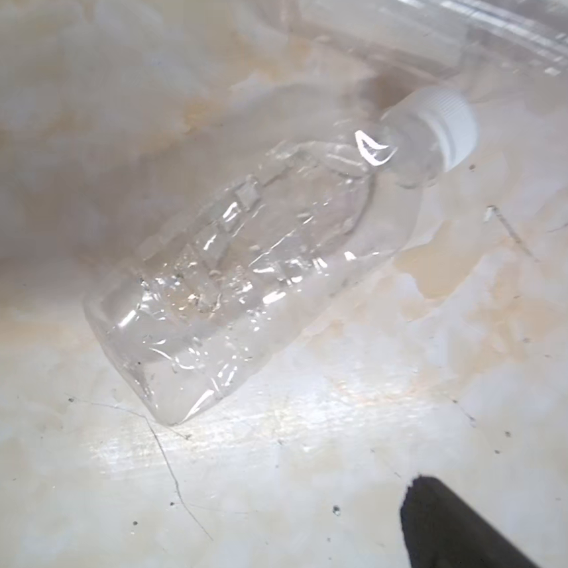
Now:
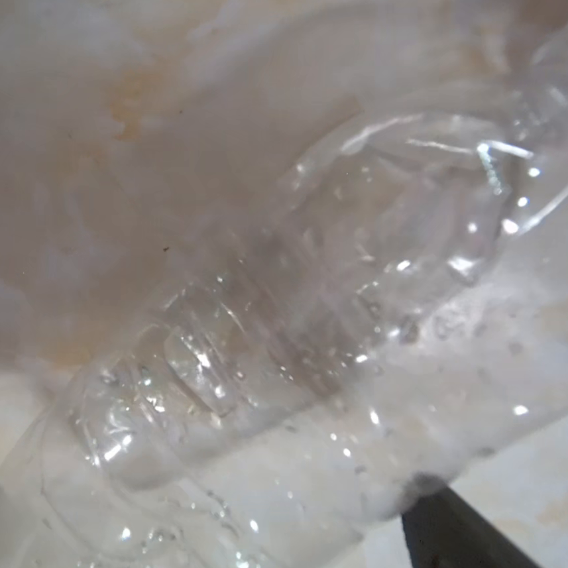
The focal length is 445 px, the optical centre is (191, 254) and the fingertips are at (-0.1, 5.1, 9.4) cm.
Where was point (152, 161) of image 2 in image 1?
[202, 148]
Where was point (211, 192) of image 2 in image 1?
[232, 168]
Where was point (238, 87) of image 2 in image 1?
[252, 116]
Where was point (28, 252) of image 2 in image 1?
[119, 194]
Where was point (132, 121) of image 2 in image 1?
[194, 126]
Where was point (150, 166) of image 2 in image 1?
[200, 151]
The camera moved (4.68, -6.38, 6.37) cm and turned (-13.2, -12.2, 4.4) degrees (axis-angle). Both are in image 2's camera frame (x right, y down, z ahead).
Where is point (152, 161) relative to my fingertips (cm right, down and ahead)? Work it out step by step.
Same point in image 1: (202, 148)
Lens distortion: small
With the camera's turn undone = (202, 148) rotated by (13.2, 12.2, -4.4) degrees = (291, 21)
Disparity in y = 21 - 161 = -140 px
Pixels from centre = 21 - 254 = -233 px
Depth = (focal length * move down - pixels from centre * move ahead) / disparity = (445 * (-6.38) - (-233) * 6.37) / (-140) = (-2839.1 - (-1484.21)) / (-140) = -1354.89 / (-140) = 9.7 cm
Right of the camera = (x - centre x) * depth / focal length = (152 - 191) * 9.7 / 445 = -0.9 cm
Down from the camera = (y - centre y) * depth / focal length = (161 - 254) * 9.7 / 445 = -2.0 cm
Offset = (right, down, depth) - fingertips = (-0.9, -2.0, 9.7) - (-0.1, 5.1, 9.4) = (-0.8, -7.1, 0.3) cm
Between the fingers? no
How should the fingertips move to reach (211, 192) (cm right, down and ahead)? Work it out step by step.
Same point in image 1: (232, 168)
Lens distortion: small
With the camera's turn undone = (232, 168) rotated by (13.2, 12.2, -4.4) degrees = (327, 40)
Disparity in y = 40 - 192 = -152 px
Pixels from centre = 40 - 254 = -214 px
Depth = (focal length * move down - pixels from centre * move ahead) / disparity = (445 * (-6.38) - (-214) * 6.37) / (-152) = (-2839.1 - (-1363.18)) / (-152) = -1475.92 / (-152) = 9.7 cm
Right of the camera = (x - centre x) * depth / focal length = (211 - 191) * 9.7 / 445 = 0.4 cm
Down from the camera = (y - centre y) * depth / focal length = (192 - 254) * 9.7 / 445 = -1.4 cm
Offset = (right, down, depth) - fingertips = (0.4, -1.4, 9.7) - (-0.1, 5.1, 9.4) = (0.5, -6.5, 0.3) cm
Between the fingers? no
